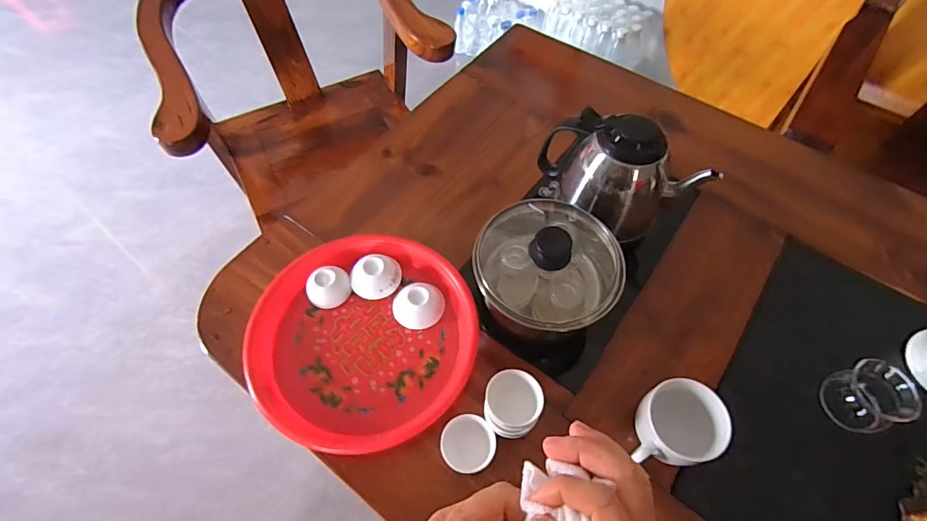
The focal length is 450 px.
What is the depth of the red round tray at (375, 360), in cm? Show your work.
Edge pixels: (242, 344), (478, 344)
Real size ≈ 27.5 cm
Size in the image = 478 - 242 = 236 px
Distance = focal length · real size / size in the image = 450 · 27.5 / 236 = 52.4 cm
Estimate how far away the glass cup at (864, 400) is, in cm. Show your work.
Edge pixels: (818, 399), (922, 399)
Real size ≈ 11.1 cm
Size in the image = 922 - 818 = 104 px
Distance = focal length · real size / size in the image = 450 · 11.1 / 104 = 48.0 cm
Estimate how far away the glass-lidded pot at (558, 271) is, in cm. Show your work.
Edge pixels: (472, 270), (626, 270)
Real size ≈ 17.7 cm
Size in the image = 626 - 472 = 154 px
Distance = focal length · real size / size in the image = 450 · 17.7 / 154 = 51.7 cm
